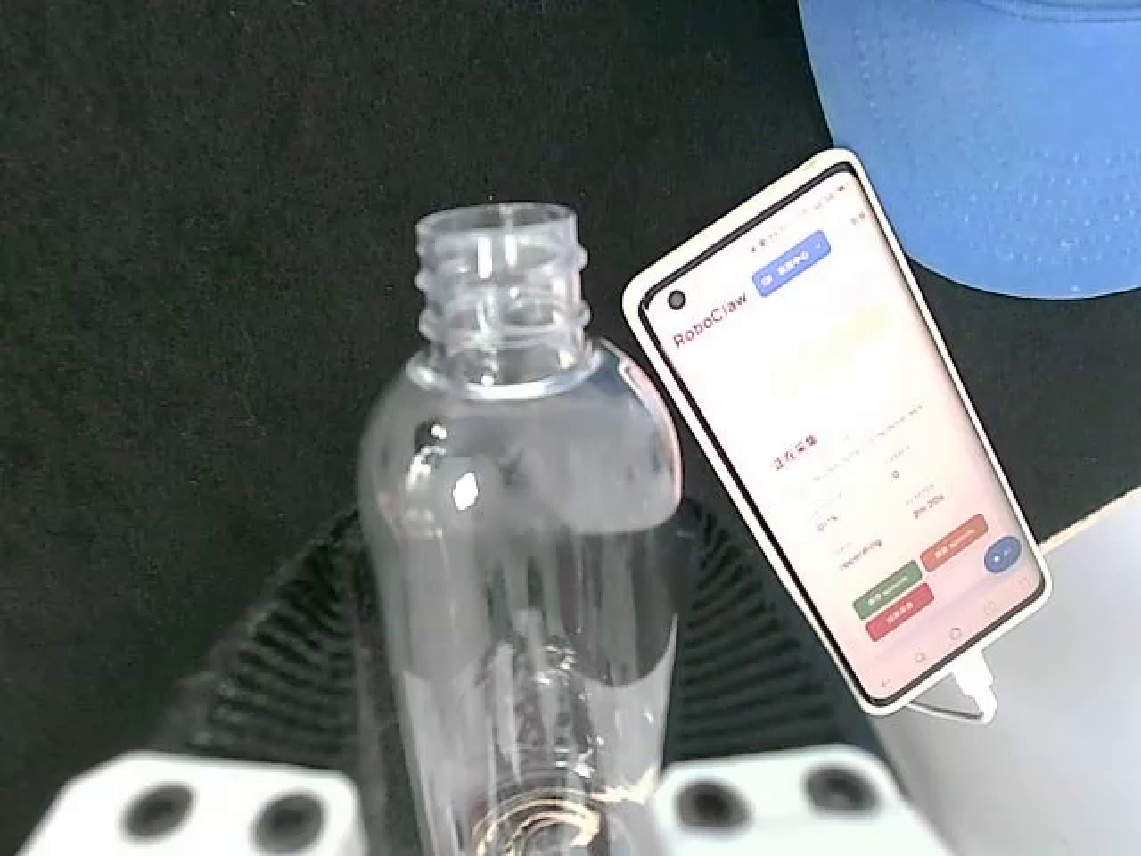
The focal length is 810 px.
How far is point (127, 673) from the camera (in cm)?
21.2
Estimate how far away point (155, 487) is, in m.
0.20
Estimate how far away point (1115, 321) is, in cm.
24.9
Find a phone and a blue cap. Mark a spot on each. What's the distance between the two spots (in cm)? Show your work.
Phone: at (838, 430), depth ≈ 23.3 cm
Blue cap: at (981, 125), depth ≈ 20.8 cm
Difference across the image ≈ 8.3 cm
Depth difference = 23.3 - 20.8 = 2.5 cm
Distance = sqrt(difference across the image^2 + depth difference^2) = sqrt(8.3^2 + 2.5^2) = 8.7 cm
